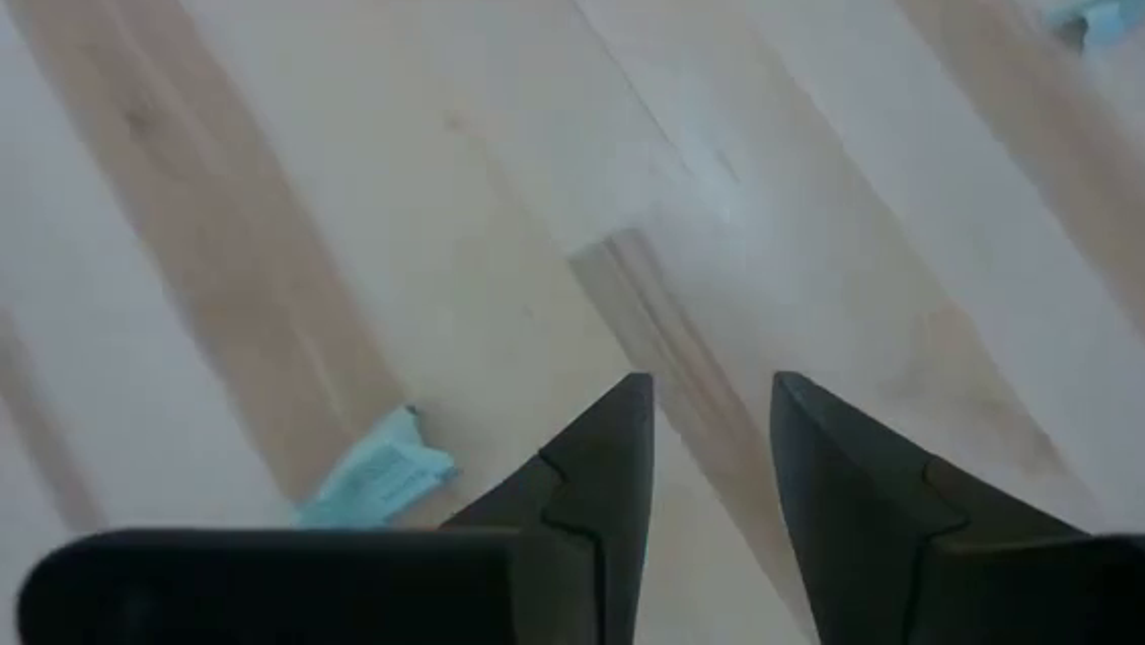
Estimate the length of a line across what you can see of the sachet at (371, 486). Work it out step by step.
Physical size ~ 1.9 cm
Edges: (347, 455), (395, 516)
Size in the image = sqrt((395 - 347)**2 + (516 - 455)**2) = 78 px
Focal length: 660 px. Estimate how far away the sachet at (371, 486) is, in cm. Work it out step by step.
Distance = focal length * physical size / size in the image = 660 * 1.9 / 78 = 16.1 cm
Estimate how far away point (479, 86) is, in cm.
18.6
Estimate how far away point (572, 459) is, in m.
0.073
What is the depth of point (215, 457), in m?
0.162
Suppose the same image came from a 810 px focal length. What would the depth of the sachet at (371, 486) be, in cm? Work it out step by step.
Distance = focal length * physical size / size in the image = 810 * 1.9 / 78 = 19.7 cm
